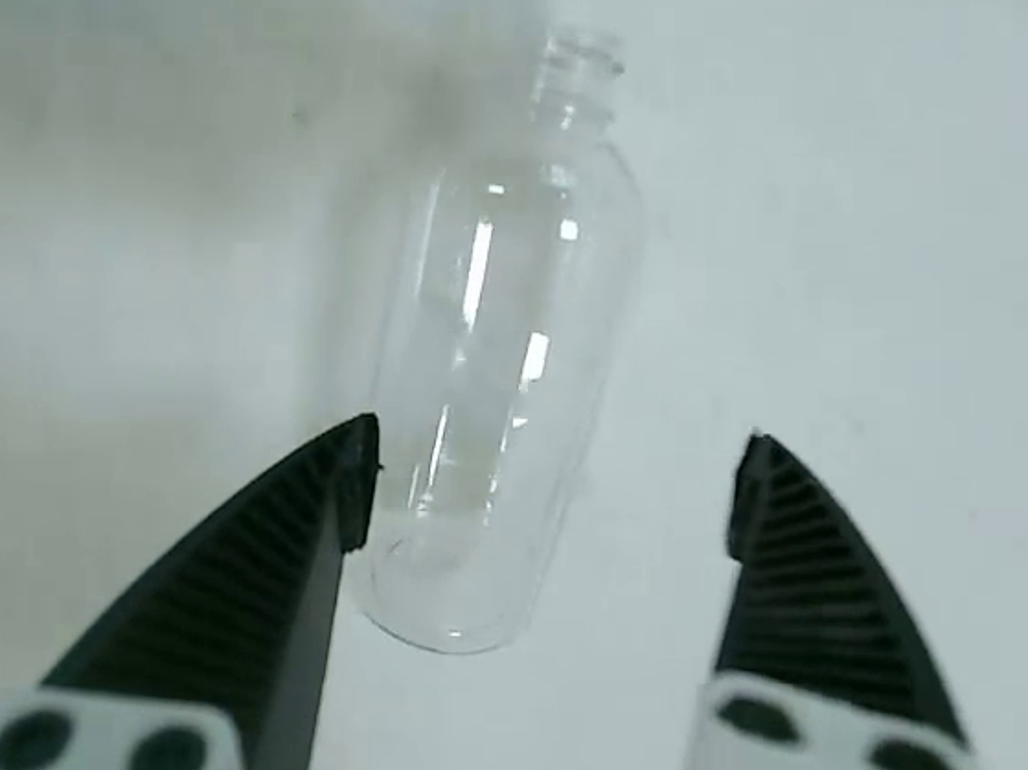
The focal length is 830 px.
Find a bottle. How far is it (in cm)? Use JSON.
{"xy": [523, 239], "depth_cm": 17.3}
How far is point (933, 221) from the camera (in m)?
0.182
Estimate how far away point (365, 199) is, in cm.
16.8
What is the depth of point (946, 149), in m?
0.177
